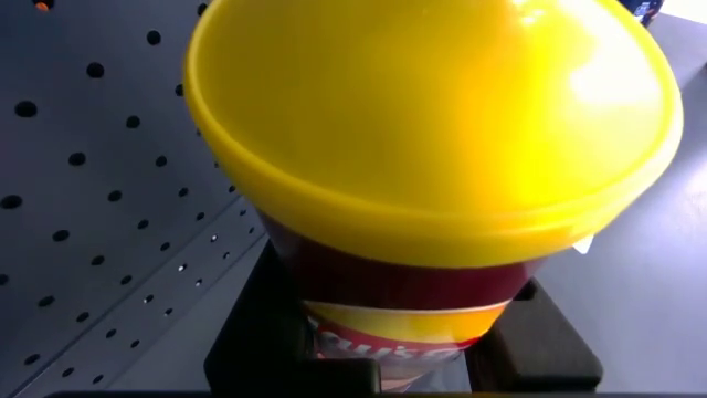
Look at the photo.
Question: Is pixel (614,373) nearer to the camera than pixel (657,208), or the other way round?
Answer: Pixel (614,373)

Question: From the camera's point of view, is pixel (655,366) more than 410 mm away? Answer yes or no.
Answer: No

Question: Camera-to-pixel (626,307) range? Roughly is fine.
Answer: 225 mm

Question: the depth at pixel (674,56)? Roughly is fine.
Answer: 374 mm

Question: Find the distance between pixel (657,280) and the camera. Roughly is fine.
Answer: 234 mm

